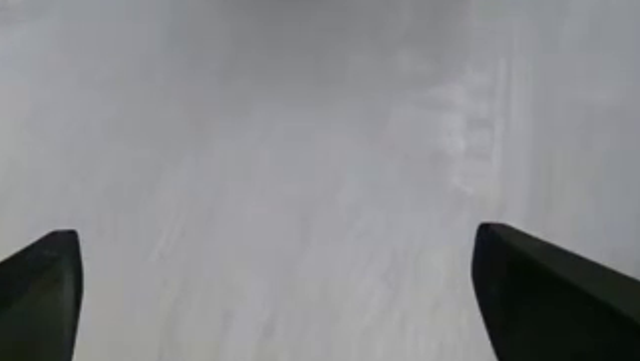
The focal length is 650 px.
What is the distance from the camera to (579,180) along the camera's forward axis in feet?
1.356

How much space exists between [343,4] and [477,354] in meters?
0.249

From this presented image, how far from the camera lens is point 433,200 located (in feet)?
1.320

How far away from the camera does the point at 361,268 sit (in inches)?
15.01

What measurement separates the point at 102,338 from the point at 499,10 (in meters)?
0.341

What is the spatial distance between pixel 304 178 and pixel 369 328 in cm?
9.8

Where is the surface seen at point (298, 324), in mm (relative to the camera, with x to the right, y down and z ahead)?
(-13, 79, 364)

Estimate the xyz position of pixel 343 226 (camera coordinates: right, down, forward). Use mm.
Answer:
(13, 27, 392)

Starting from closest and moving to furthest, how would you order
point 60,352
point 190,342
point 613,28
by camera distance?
1. point 60,352
2. point 190,342
3. point 613,28

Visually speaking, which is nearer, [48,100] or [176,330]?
[176,330]

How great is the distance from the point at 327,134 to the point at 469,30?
0.420 feet

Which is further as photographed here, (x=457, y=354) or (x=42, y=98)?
(x=42, y=98)

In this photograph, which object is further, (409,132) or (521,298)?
(409,132)

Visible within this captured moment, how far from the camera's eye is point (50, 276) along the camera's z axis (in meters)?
0.085

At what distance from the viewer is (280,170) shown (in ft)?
1.330

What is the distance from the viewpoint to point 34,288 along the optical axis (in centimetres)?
8.0

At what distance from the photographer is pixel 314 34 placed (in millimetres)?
453

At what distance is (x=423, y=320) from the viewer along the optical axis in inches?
14.58

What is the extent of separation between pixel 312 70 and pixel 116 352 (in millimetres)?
220

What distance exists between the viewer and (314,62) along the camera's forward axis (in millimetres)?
443

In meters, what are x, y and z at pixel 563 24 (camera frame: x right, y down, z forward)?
(0.163, -0.106, 0.465)

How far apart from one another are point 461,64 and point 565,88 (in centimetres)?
6.6

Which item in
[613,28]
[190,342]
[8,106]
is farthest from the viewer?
[613,28]
